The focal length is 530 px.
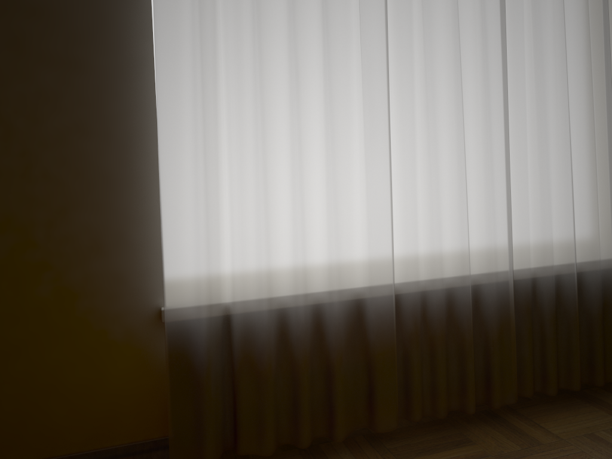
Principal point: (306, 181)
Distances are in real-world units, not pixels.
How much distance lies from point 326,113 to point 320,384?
2.74 ft

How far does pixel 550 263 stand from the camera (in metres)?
1.85

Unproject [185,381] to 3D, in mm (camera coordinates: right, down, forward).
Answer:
(-341, 563, 1494)

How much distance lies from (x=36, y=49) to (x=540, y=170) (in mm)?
1646

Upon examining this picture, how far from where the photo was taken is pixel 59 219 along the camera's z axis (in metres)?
1.47

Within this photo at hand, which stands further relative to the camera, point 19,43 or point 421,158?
point 421,158

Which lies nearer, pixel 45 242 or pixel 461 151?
pixel 45 242

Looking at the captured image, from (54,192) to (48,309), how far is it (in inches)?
12.7

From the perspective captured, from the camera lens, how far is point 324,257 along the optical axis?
1624 mm

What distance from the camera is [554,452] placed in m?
1.56

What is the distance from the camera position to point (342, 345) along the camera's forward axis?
1609 millimetres

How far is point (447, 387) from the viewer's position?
1735 mm

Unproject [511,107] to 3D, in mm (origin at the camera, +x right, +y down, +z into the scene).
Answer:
(719, -261, 1843)

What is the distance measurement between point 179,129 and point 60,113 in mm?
332

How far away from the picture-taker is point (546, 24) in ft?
6.16

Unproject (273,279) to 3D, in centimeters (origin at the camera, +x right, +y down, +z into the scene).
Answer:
(-10, 29, 157)

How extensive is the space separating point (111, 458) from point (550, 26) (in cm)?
200

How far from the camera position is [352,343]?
1.66m

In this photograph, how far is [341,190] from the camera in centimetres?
163

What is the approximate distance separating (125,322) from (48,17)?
0.88 m
